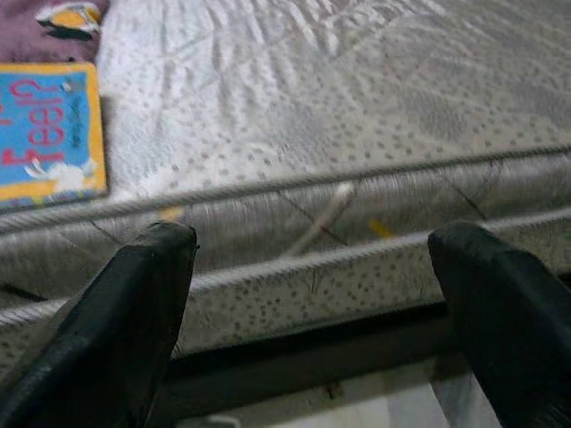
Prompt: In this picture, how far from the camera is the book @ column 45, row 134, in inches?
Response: 12.3 in

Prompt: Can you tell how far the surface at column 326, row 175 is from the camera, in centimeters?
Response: 31.9 cm

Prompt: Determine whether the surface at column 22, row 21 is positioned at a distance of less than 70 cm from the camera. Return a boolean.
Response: True

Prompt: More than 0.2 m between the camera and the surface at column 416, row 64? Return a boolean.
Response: True

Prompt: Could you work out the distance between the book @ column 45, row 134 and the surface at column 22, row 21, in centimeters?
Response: 28.1 cm

